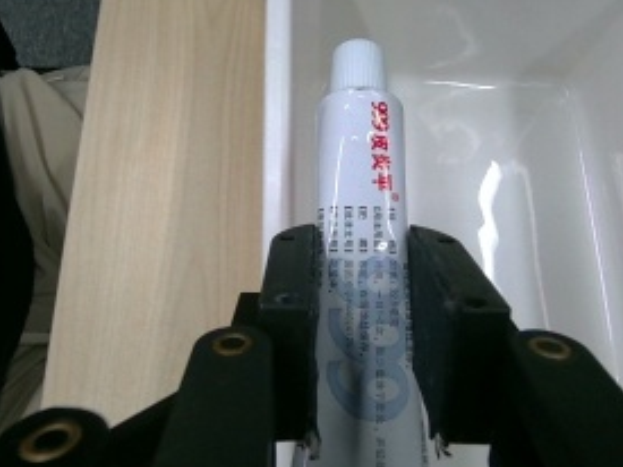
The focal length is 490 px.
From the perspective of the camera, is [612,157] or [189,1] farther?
[189,1]

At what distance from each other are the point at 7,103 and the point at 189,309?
0.228m

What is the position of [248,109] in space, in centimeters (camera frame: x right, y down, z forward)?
(-3.6, -6.9, 27.6)

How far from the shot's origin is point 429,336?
7.9 cm

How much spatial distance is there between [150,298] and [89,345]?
37 millimetres

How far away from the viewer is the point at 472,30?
24.4cm

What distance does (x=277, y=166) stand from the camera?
12.1 cm

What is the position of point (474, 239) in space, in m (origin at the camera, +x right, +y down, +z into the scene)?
(0.086, 0.003, 0.259)

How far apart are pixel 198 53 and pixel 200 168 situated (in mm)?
71

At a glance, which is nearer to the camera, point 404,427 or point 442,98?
point 404,427

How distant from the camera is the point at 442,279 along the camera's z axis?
78 mm

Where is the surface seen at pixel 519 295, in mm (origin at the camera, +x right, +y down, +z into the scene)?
(107, 32, 253)

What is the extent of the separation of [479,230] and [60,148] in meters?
0.290

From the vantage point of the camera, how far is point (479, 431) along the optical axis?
0.245ft

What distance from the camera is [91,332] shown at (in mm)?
246

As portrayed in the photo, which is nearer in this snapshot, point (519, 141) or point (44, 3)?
point (519, 141)

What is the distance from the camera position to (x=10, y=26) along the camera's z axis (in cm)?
101.0

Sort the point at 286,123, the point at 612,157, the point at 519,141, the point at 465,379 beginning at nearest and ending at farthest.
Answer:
the point at 465,379 → the point at 286,123 → the point at 612,157 → the point at 519,141

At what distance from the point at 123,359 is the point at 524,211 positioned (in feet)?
0.724

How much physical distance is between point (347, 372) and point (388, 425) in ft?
0.034

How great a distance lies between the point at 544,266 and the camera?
0.257 metres

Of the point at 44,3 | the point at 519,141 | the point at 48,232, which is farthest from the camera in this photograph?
the point at 44,3

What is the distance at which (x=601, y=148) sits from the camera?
260mm
